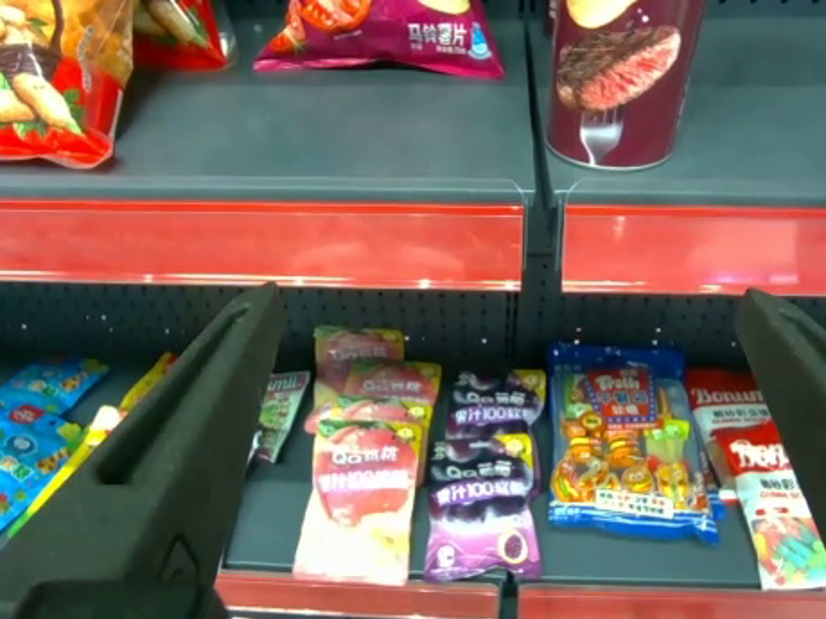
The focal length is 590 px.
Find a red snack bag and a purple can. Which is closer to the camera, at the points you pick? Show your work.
Red snack bag: pixel (428, 34), depth ≈ 37.3 cm
Purple can: pixel (623, 38), depth ≈ 24.7 cm
Compare the depths: 24.7 < 37.3
Closer: purple can
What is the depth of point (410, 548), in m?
0.569
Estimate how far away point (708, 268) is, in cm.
26.5
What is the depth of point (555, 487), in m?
0.586
